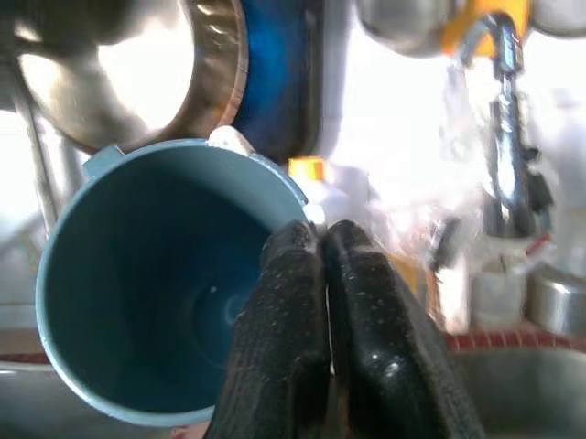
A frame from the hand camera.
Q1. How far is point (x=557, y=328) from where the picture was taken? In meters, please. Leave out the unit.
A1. 0.461

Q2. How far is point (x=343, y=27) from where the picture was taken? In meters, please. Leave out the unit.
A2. 0.454

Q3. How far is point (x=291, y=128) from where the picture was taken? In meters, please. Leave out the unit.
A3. 0.437

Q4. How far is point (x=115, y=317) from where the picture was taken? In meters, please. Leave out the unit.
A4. 0.124

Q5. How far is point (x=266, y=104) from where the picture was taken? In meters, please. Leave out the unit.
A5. 0.424

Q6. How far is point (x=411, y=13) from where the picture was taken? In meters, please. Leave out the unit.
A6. 0.398

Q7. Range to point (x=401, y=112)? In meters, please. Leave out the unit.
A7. 0.472

